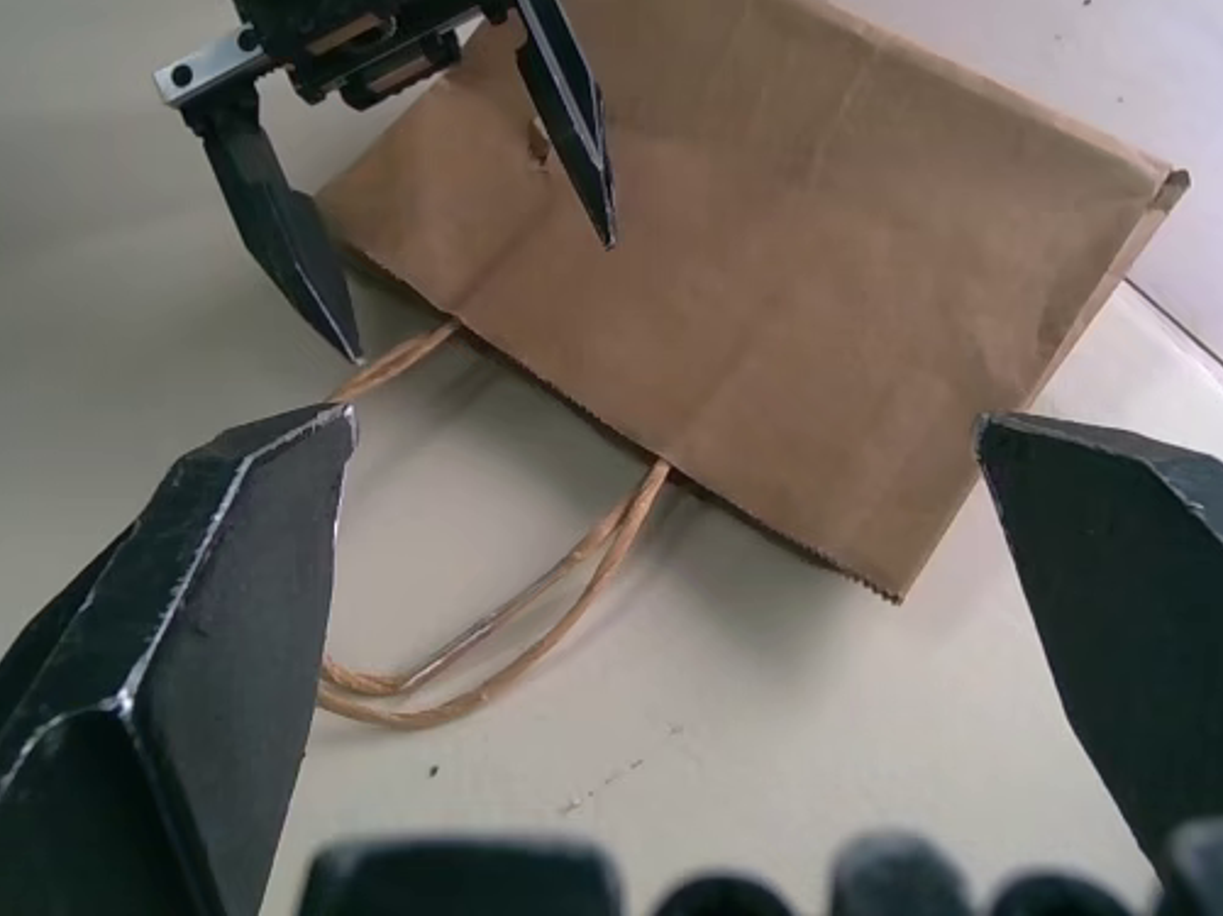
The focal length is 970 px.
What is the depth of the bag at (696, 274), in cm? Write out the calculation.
Actual span ≈ 13.8 cm
Opposite edges: (600, 422), (860, 23)
Apparent span = √((860 − 600)² + (422 − 23)²) = 476 px
Depth = focal length × actual span / apparent span = 970 × 13.8 / 476 = 28.1 cm
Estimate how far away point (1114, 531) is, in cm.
8.0
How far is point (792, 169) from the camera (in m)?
0.274
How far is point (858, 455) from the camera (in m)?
0.240
